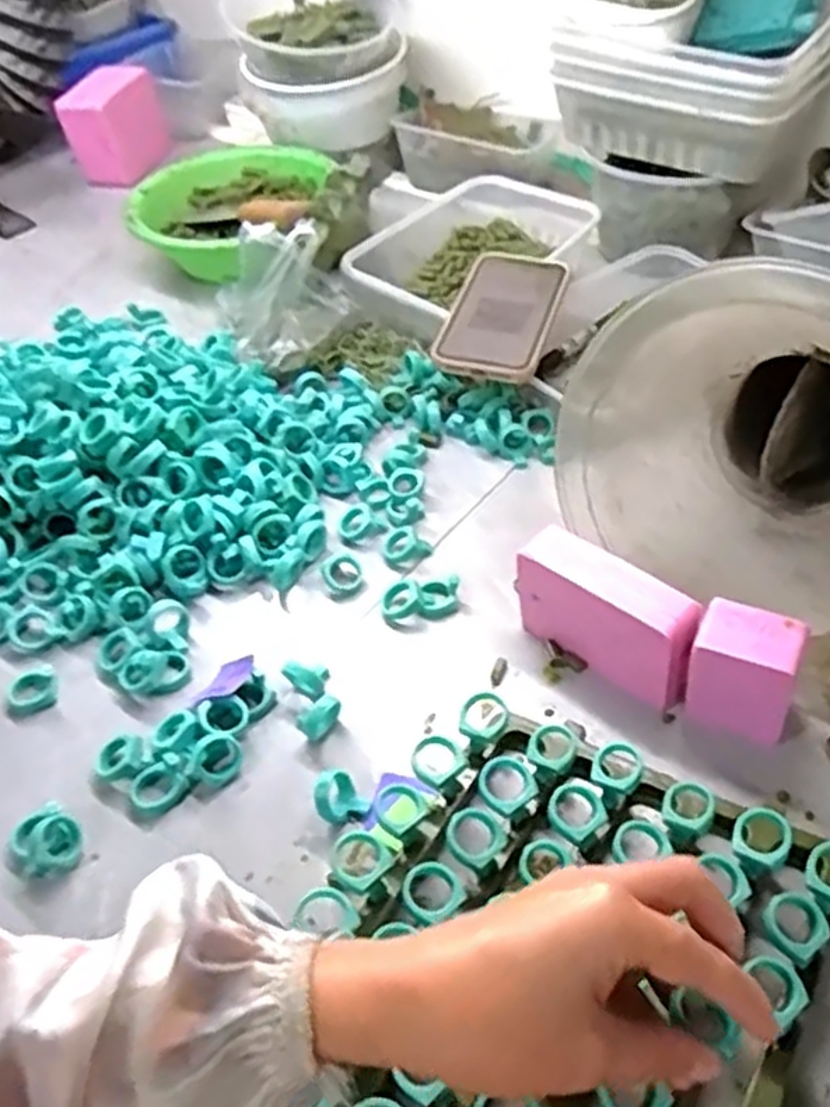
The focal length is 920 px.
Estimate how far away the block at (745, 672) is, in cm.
50.1
